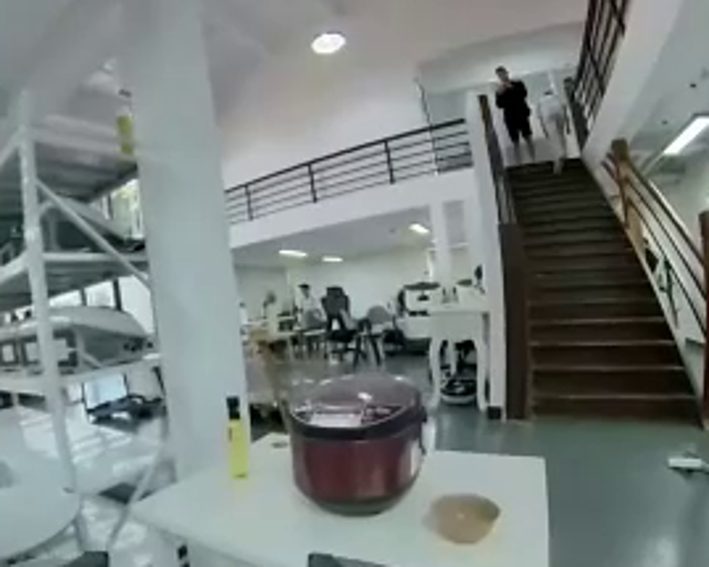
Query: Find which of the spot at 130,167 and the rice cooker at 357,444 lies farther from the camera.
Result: spot at 130,167
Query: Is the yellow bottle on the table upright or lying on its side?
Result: Upright
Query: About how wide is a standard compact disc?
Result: About 12 centimetres
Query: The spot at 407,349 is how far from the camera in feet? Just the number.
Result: 20.7
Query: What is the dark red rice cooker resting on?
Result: A white table
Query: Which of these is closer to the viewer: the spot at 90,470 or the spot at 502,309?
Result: spot at 90,470
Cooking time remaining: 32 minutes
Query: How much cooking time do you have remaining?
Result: There are 32 minutes of cooking time remaining.
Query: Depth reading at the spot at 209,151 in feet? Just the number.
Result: 4.8
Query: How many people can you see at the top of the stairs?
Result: There are two people at the top of the stairs.
